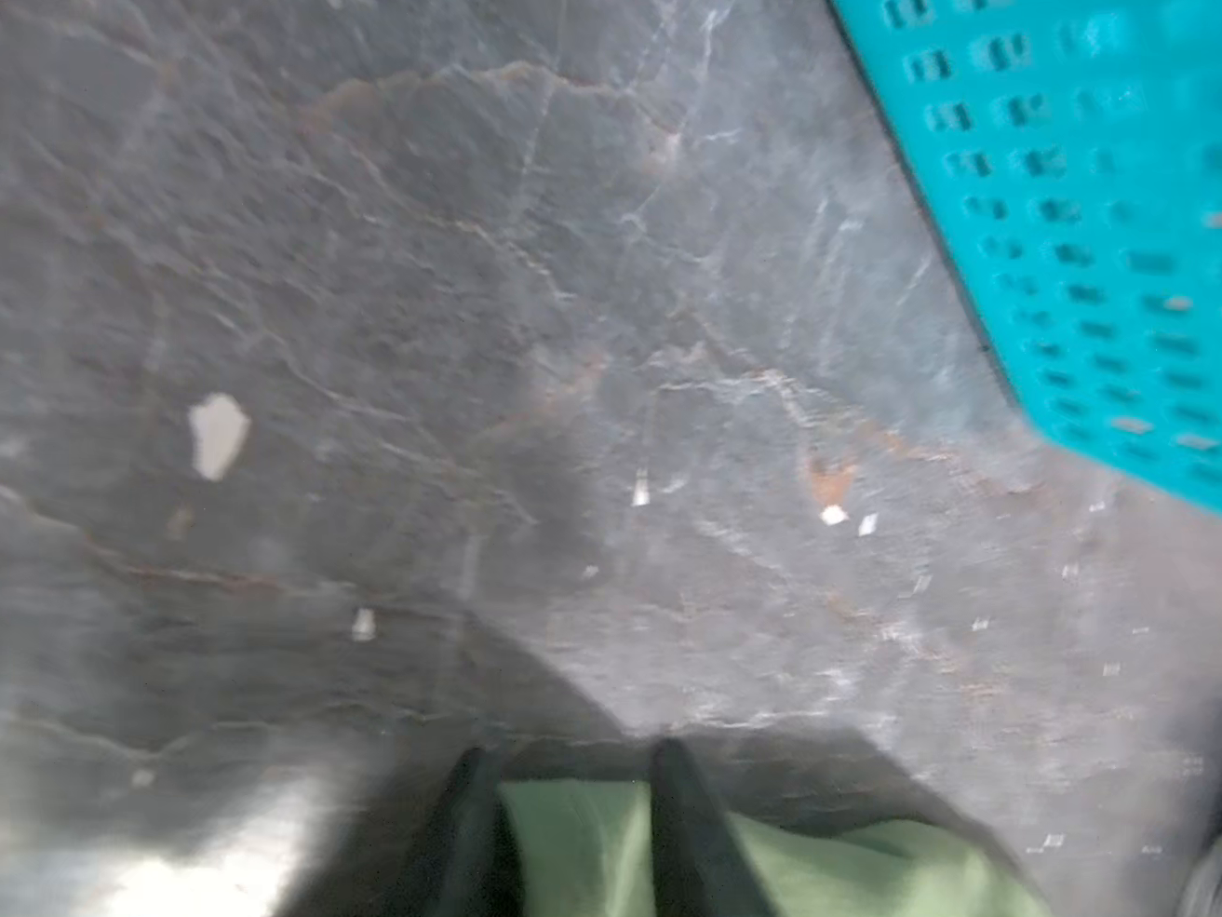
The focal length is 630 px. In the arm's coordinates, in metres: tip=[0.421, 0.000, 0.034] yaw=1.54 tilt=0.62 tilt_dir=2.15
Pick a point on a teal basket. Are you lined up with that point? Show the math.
Teal basket: at (1179, 190)
Spot straight below the gripper: (507, 726)
Error right in the image ≈ 0.087 m
Error up in the image ≈ 0.086 m
Image right, in the arm's axes = (cos(yaw), sin(yaw)) = (cos(1.54), sin(1.54)) = (0.031, 1.000)
Image up, in the arm's axes = (-sin(yaw), cos(yaw)) = (-1.000, 0.031)
Move = error right * image right + error up * image up = 0.087 * (0.031, 1.000) + 0.086 * (-1.000, 0.031) = (-0.083, 0.090) m
Goal = tip + move = (0.421, 0.000) + (-0.083, 0.090) = (0.338, 0.090) m
Length of the move = sqrt((-0.083)^2 + 0.090^2) = 0.122 m
Lined up (within 0.02 m)? 0.122 >= 0.02, so no
